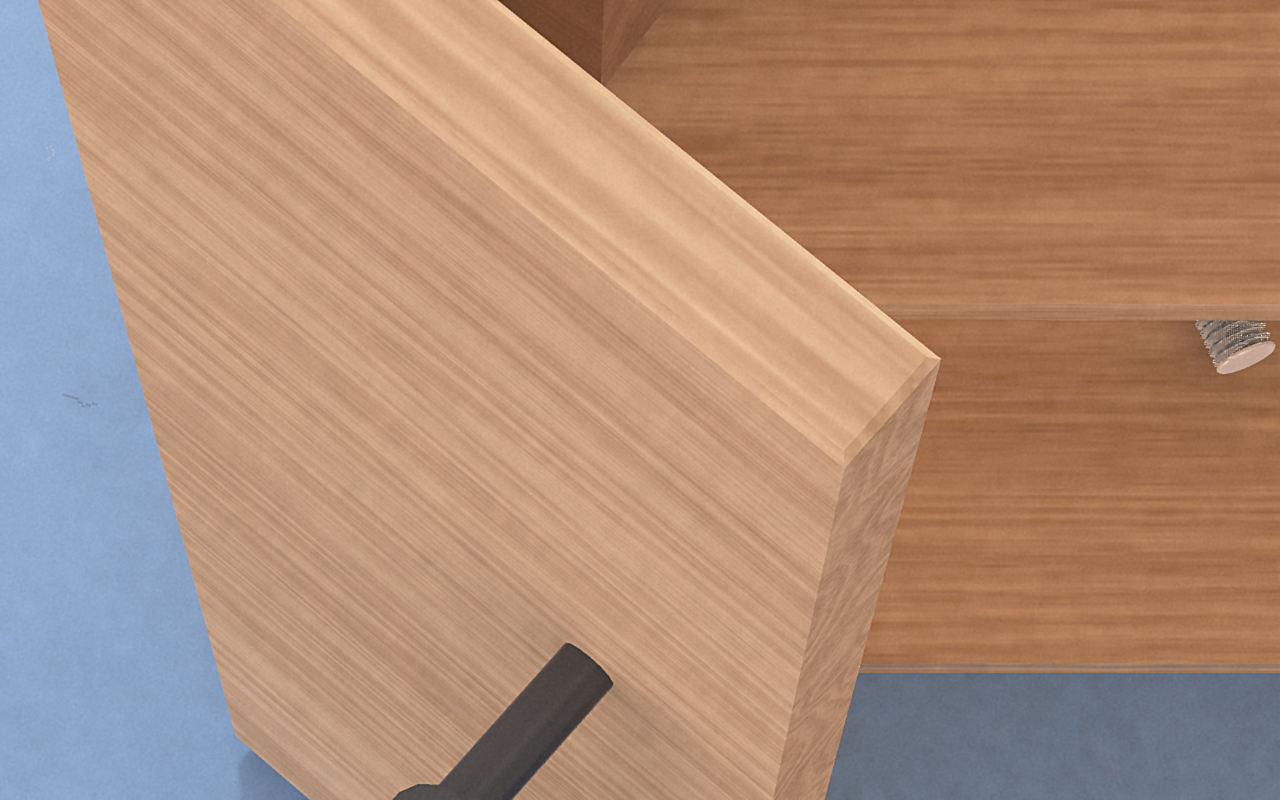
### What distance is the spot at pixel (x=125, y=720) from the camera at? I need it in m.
0.842 m

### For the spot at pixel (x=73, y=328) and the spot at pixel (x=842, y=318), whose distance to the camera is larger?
The spot at pixel (x=73, y=328)

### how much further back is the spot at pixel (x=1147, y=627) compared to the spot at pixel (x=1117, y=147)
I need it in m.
0.189 m

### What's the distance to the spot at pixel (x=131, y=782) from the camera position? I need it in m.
0.839 m

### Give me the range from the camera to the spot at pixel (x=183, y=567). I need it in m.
0.851 m

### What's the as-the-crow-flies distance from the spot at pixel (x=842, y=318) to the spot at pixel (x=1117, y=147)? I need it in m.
0.229 m

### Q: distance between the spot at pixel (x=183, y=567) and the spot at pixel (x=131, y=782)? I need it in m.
0.041 m

